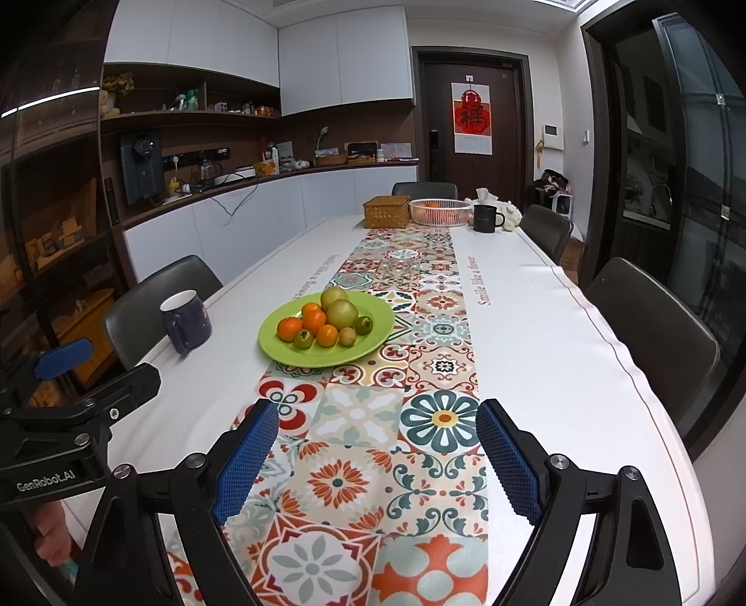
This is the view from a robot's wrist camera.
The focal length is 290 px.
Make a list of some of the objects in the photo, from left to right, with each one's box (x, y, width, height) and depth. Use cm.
1. black chair: [104, 255, 119, 114], 45.5 cm
2. dark blue mug: [160, 290, 52, 66], 42.3 cm
3. green plate: [258, 291, 137, 77], 47.4 cm
4. orange fruit: [277, 317, 26, 25], 42.5 cm
5. small green fruit: [294, 329, 20, 21], 41.0 cm
6. orange fruit: [303, 309, 23, 27], 43.4 cm
7. orange fruit: [316, 324, 22, 23], 41.4 cm
8. small green fruit: [354, 316, 19, 19], 43.6 cm
9. woven basket: [363, 195, 47, 34], 102.0 cm
10. black chair: [392, 182, 67, 18], 145.1 cm
11. pink plastic basket: [410, 199, 61, 28], 101.6 cm
12. red wall calendar: [451, 83, 41, 72], 191.2 cm
13. black mug: [473, 204, 32, 29], 93.7 cm
14. black chair: [520, 205, 52, 59], 79.8 cm

